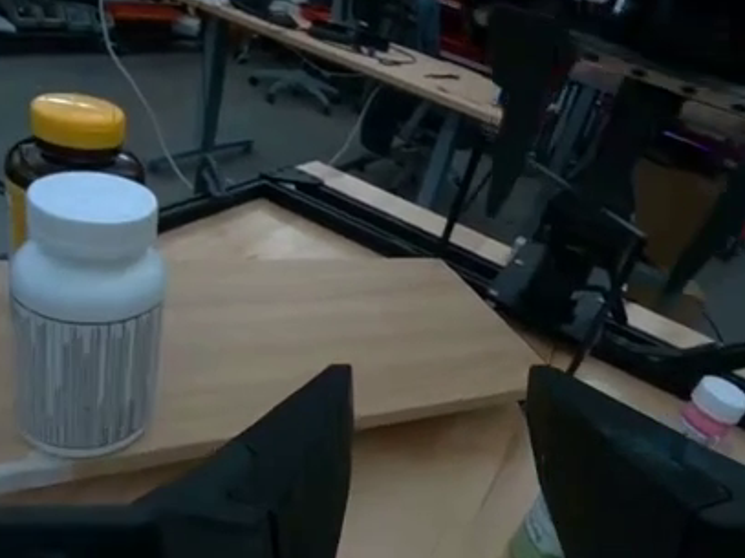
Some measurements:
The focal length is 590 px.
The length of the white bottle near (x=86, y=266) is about 136 millimeters.
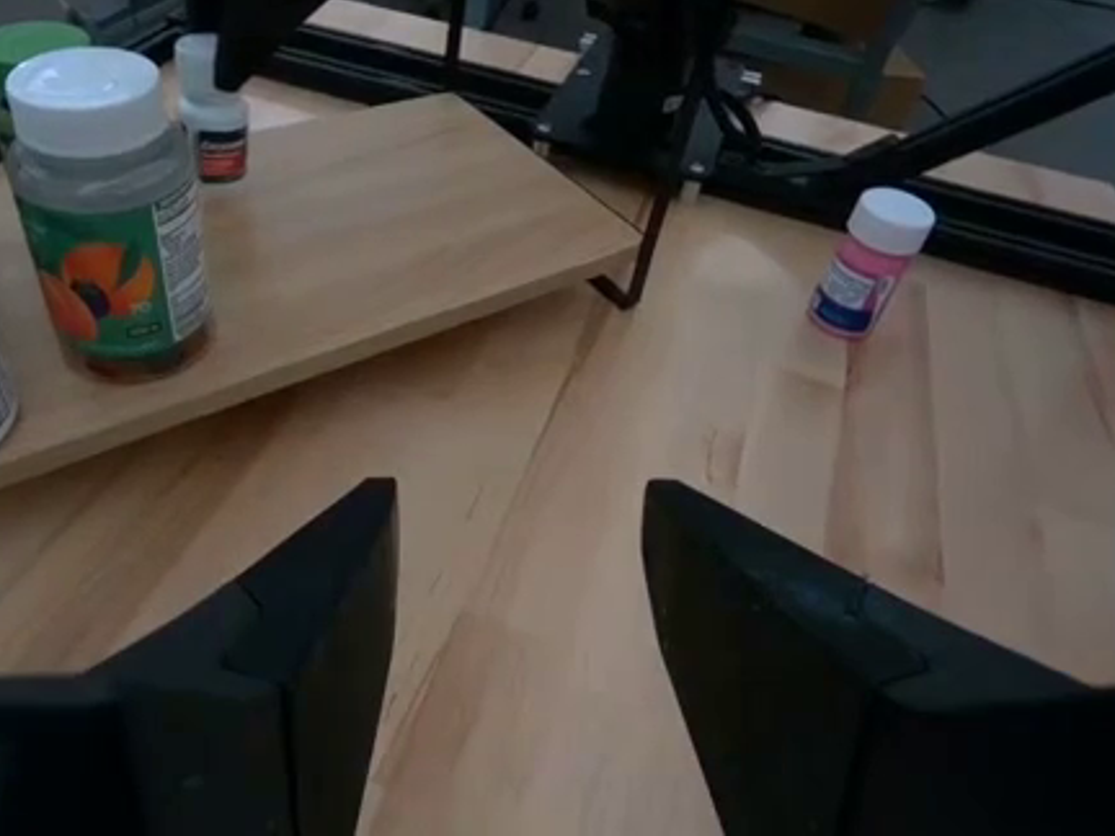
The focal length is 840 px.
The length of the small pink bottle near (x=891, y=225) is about 81 millimeters.
